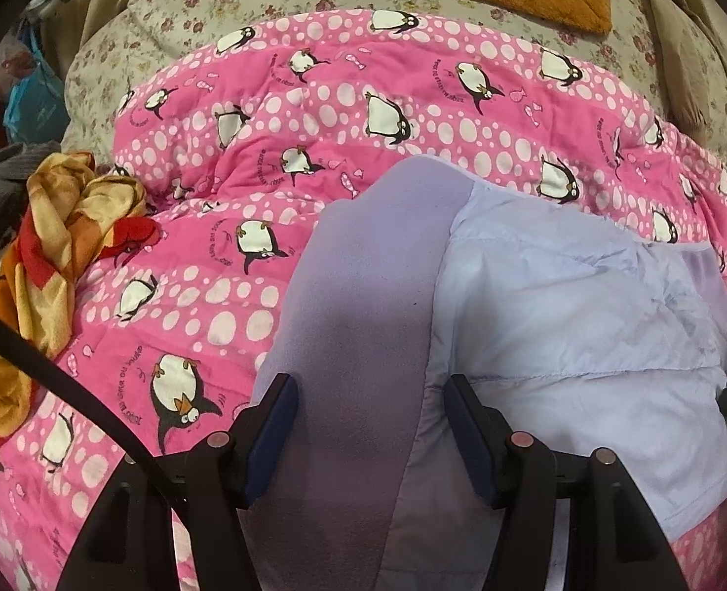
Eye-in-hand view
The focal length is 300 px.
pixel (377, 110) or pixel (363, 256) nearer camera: pixel (363, 256)
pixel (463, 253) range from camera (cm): 14.3
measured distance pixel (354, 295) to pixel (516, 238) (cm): 9.3
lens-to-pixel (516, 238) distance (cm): 14.7
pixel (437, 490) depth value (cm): 8.7
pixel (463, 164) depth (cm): 25.9
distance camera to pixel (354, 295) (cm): 14.0
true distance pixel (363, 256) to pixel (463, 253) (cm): 5.0
